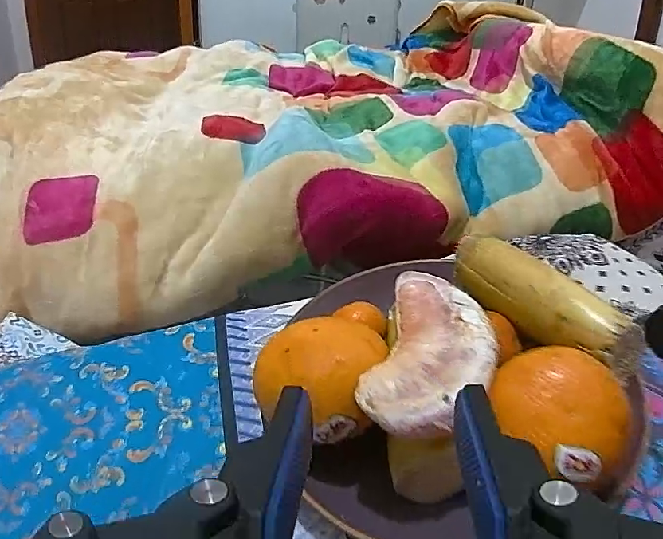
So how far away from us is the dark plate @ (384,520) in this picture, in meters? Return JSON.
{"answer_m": 0.181}
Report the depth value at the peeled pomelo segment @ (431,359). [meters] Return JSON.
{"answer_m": 0.189}
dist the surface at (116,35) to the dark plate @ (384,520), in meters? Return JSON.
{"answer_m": 2.652}
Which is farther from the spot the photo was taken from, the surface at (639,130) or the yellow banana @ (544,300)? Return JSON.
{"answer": "surface at (639,130)"}
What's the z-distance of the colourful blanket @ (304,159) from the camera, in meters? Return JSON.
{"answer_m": 0.468}
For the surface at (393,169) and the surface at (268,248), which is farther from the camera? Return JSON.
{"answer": "surface at (393,169)"}
